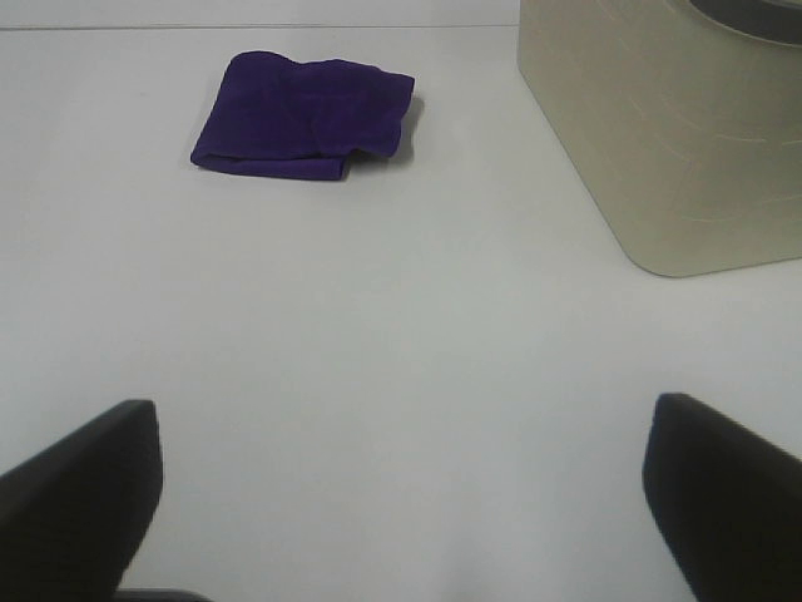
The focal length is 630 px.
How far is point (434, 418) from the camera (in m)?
0.380
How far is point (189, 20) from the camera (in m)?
0.703
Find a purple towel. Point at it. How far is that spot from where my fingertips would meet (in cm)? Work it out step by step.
Where the fingertips would meet: at (402, 442), depth ~ 12.0 cm
Purple towel: at (303, 113), depth ~ 54.3 cm
Forward = object depth - fingertip depth = 54.3 - 12.0 = 42.3 cm
Right of the fingertips ~ -8.4 cm
Down from the fingertips ~ -17.5 cm
Distance = sqrt(forward**2 + right**2 + down**2) = sqrt(42.3**2 + (-8.4)**2 + (-17.5)**2) = 46.5 cm
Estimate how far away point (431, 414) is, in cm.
38.1
